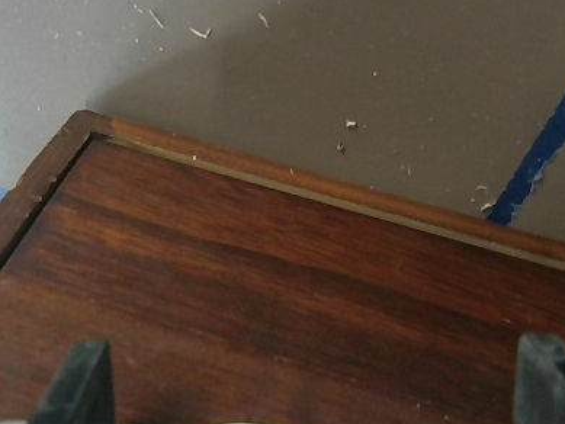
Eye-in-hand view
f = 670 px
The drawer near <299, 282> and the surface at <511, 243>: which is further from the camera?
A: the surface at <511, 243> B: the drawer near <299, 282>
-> A
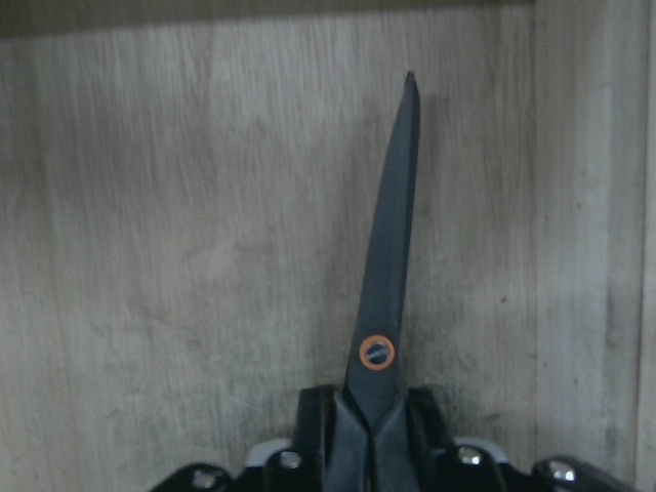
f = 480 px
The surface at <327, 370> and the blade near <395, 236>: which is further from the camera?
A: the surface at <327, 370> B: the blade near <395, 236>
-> A
